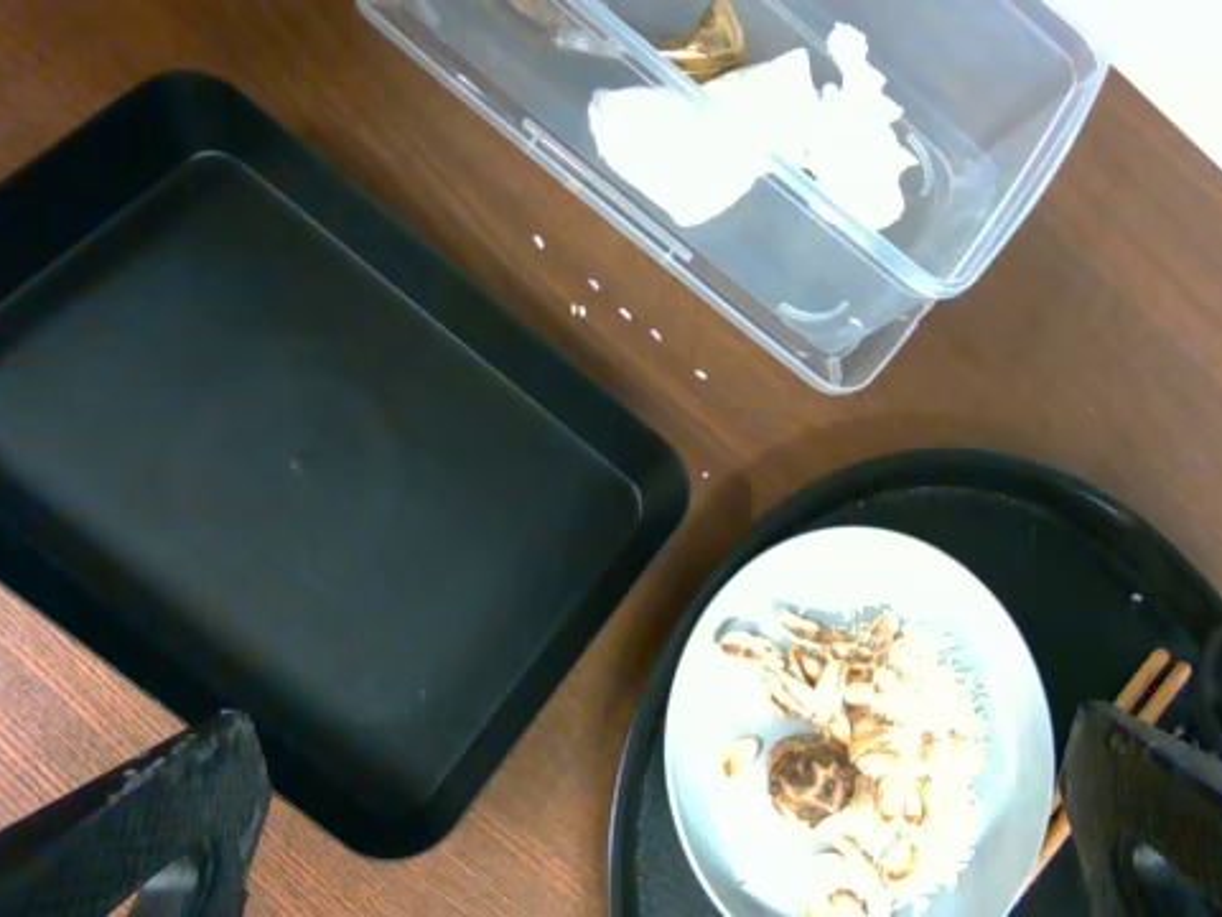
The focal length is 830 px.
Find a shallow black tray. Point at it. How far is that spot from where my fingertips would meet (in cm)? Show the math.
Where the fingertips would meet: at (662, 753), depth ≈ 9.5 cm
Shallow black tray: at (291, 485), depth ≈ 33.1 cm
Ahead = object depth − fingertip depth = 33.1 − 9.5 = 23.6 cm
Right of the fingertips ≈ -15.2 cm
Down from the fingertips ≈ -2.4 cm
Straight-line distance = √(ahead² + right² + down²) = √(23.6² + (-15.2)² + (-2.4)²) = 28.2 cm
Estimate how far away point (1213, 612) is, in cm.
42.9
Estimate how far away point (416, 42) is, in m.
0.396
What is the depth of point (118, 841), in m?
0.070
